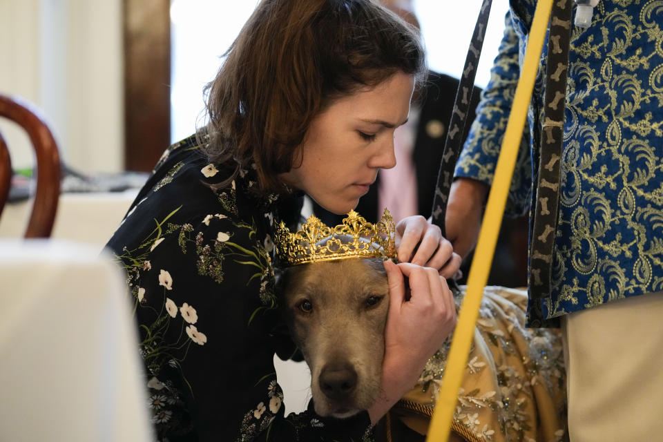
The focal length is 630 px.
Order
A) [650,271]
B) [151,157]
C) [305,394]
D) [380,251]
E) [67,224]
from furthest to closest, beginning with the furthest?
[151,157]
[67,224]
[305,394]
[380,251]
[650,271]

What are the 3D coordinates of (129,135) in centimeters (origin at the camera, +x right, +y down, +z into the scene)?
(-138, -58, 432)

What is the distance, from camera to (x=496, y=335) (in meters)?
1.28

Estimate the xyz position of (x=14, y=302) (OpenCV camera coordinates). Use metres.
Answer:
(-0.23, 0.06, 0.46)

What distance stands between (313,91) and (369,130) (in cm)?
12

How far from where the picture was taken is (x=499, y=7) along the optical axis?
11.9ft

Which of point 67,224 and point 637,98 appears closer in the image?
point 637,98

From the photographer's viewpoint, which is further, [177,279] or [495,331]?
[495,331]

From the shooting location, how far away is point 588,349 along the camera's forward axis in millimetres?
1024

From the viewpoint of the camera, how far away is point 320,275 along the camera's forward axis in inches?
46.2

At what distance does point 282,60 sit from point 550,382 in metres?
0.81

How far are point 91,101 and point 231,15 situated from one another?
112 cm

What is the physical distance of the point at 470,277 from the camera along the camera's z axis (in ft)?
2.58

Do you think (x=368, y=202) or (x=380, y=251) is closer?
(x=380, y=251)

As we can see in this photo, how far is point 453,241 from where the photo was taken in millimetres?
1501

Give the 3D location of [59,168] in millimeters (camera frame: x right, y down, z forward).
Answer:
(-423, -81, 982)

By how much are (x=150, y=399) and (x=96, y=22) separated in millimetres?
3745

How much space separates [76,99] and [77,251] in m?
4.13

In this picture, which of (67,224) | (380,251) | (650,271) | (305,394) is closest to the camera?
(650,271)

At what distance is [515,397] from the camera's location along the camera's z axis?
121 centimetres

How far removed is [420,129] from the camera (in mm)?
2596

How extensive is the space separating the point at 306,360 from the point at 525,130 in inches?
28.3

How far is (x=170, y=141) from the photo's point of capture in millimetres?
4383
